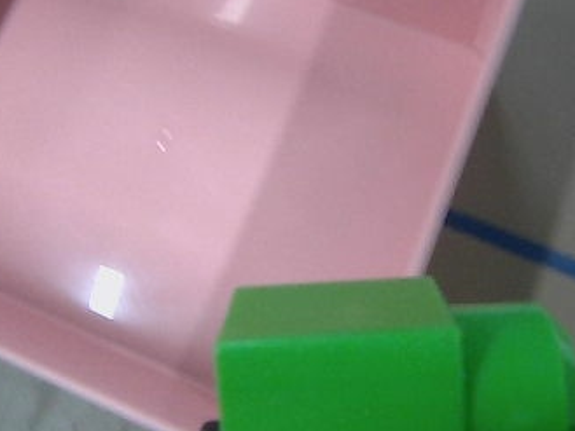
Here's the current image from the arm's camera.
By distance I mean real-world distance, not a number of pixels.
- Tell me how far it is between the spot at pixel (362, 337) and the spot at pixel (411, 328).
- Best guess: 0.8 centimeters.
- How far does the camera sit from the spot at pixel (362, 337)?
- The depth is 13.1 centimeters.
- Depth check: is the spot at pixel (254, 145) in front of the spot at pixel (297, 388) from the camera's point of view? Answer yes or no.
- No
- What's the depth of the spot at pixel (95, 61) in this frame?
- 47.7 centimeters or so.
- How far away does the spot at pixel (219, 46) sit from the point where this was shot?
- 46.7 centimeters.
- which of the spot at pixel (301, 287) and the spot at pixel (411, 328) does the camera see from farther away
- The spot at pixel (301, 287) is the farther one.
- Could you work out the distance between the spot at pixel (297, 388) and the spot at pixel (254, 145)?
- approx 32.6 centimeters
